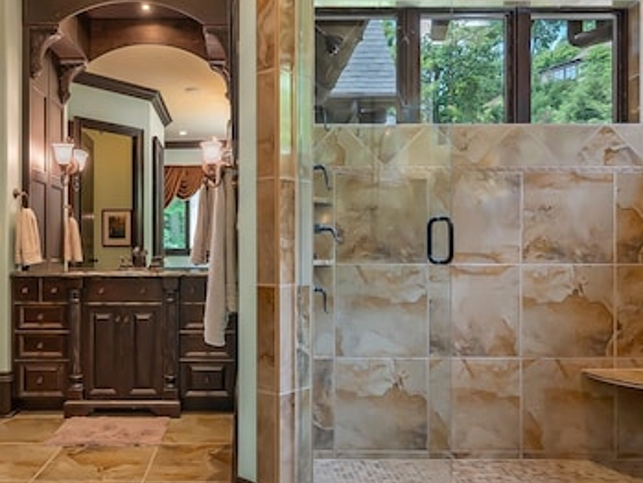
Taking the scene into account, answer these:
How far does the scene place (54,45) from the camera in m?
3.52

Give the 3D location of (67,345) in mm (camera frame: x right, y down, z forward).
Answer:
(-1584, 647, 3126)

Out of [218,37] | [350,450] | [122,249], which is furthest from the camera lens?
[122,249]

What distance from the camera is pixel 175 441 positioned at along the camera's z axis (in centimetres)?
273

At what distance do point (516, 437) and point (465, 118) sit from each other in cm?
162

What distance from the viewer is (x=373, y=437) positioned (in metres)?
2.50

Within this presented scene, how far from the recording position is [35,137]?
3.40 meters

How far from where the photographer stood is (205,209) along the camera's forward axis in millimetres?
2618

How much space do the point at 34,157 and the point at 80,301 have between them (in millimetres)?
1060

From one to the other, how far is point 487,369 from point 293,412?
4.74 feet

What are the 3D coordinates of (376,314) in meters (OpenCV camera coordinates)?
(0.25, 0.35, 2.53)

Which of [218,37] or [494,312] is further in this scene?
[218,37]

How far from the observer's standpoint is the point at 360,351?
252 cm

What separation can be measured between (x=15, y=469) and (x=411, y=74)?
2.64 m

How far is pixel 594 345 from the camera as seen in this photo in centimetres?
273

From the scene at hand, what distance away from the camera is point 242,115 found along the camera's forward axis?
5.43ft

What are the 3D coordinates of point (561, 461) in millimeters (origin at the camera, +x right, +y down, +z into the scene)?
(1155, 1079, 2650)

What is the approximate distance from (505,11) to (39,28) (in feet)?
9.29

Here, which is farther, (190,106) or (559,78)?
(190,106)

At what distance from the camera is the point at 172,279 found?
3164 mm

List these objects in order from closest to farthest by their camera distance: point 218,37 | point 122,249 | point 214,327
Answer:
point 214,327 → point 218,37 → point 122,249

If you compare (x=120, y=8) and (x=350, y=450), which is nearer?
(x=350, y=450)

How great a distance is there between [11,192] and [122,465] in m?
1.84
